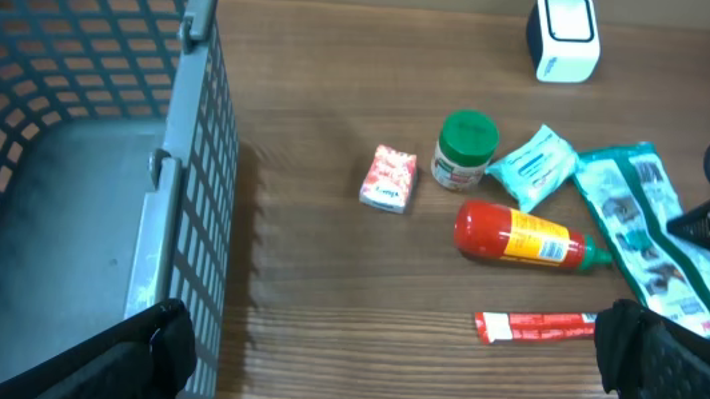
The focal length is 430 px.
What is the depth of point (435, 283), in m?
0.48
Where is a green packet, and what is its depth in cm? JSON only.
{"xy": [681, 280], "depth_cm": 48.7}
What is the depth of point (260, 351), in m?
0.43
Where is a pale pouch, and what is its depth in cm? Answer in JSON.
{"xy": [535, 168], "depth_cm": 54.2}
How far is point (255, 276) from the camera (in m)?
0.47
